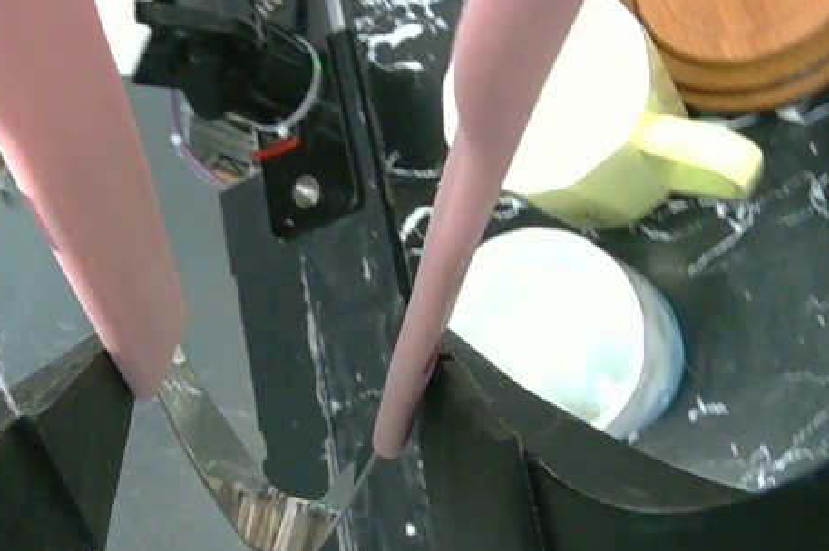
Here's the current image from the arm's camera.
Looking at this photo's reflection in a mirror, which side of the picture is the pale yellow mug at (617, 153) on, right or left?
Left.

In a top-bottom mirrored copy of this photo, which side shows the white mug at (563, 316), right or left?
Right.

